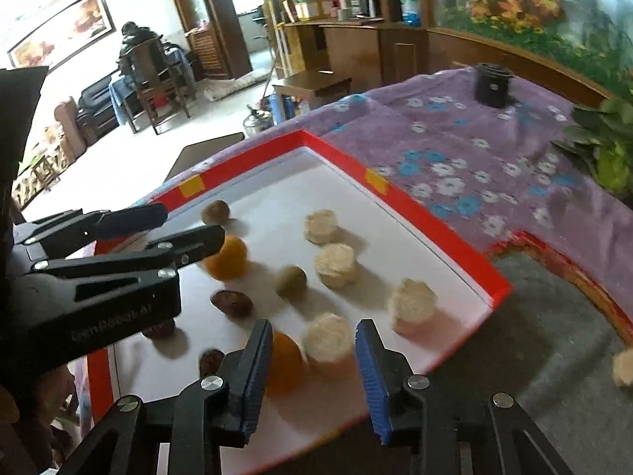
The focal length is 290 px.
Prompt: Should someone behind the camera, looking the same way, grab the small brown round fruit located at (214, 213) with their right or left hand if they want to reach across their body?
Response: right

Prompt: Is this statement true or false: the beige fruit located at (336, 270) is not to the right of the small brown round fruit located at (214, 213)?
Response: false

